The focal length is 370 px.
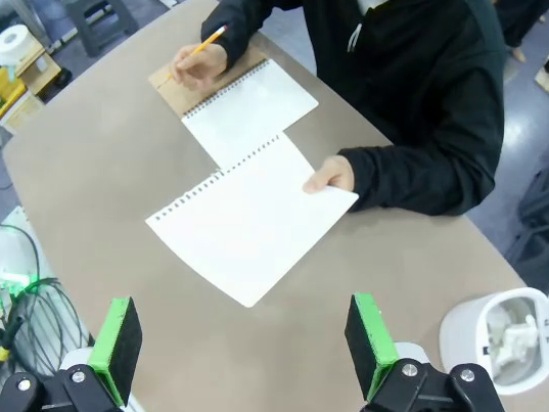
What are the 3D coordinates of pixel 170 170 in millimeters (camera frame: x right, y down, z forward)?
(-179, -62, 622)

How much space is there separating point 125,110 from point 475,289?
27.79 inches

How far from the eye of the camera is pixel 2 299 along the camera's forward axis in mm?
651

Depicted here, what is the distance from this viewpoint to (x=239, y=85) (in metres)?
0.666

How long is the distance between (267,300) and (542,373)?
40.8cm

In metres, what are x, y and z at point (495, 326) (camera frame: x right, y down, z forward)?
(0.303, 0.163, 0.429)

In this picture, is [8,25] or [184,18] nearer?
[184,18]

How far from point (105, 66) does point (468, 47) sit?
2.305ft

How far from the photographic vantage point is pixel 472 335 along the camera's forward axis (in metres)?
0.386

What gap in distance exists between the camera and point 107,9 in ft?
6.563

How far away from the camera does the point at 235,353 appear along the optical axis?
0.518 meters

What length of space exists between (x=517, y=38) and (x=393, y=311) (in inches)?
73.44

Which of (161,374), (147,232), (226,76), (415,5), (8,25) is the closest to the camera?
(415,5)

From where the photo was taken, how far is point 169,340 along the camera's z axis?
53.0 centimetres

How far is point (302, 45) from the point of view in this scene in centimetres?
177.3

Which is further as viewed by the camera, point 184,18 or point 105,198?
point 184,18

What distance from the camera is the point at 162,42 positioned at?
72.6cm
